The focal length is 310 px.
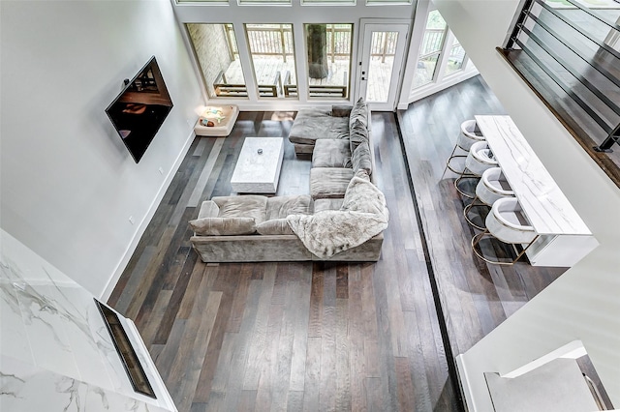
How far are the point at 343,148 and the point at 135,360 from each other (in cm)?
385

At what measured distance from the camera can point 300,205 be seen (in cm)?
418

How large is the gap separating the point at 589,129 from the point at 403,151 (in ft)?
12.1

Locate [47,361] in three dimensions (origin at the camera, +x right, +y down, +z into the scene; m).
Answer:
(-0.93, 0.55, 1.10)

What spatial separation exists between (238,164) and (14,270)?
145 inches

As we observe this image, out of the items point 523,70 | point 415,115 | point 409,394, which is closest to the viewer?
point 523,70

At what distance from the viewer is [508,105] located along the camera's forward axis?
92.2 inches

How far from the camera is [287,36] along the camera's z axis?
217 inches

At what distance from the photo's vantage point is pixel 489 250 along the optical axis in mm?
3889

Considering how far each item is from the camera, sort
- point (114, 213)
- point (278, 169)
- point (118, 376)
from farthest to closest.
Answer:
1. point (278, 169)
2. point (114, 213)
3. point (118, 376)

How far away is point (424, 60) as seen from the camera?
19.9 feet

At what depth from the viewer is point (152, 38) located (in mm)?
4516

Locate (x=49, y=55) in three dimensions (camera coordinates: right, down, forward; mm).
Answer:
(-2486, -1440, 2941)

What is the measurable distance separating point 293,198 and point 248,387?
230 cm

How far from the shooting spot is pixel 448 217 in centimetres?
429

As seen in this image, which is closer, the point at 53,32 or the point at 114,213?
the point at 53,32

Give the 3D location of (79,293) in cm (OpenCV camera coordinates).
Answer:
(-136, 52, 182)

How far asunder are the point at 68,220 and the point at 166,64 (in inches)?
116

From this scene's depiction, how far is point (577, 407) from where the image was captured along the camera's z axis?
7.02 ft

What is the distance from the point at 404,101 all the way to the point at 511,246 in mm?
3447

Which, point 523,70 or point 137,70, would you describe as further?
point 137,70

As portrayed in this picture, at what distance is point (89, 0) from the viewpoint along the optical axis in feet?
11.0

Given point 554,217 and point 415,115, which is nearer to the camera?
point 554,217
